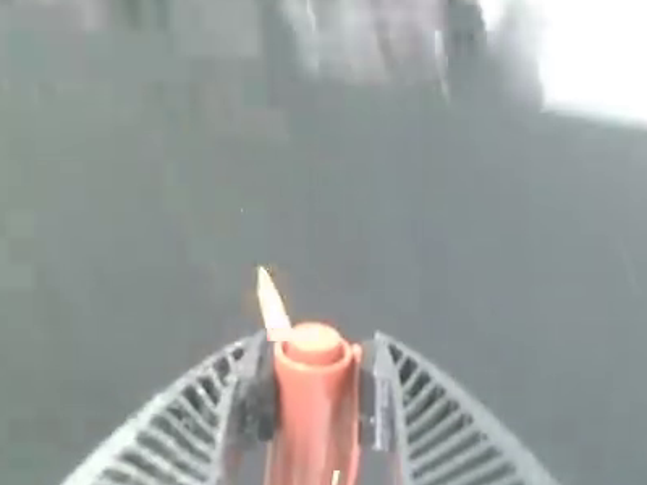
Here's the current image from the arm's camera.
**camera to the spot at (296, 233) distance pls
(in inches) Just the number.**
17.4

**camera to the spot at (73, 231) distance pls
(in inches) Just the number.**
16.8

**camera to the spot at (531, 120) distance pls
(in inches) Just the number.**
21.1

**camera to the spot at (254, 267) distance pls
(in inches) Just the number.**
16.7

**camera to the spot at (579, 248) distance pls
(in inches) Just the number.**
18.0

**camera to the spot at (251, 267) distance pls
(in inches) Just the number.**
16.6

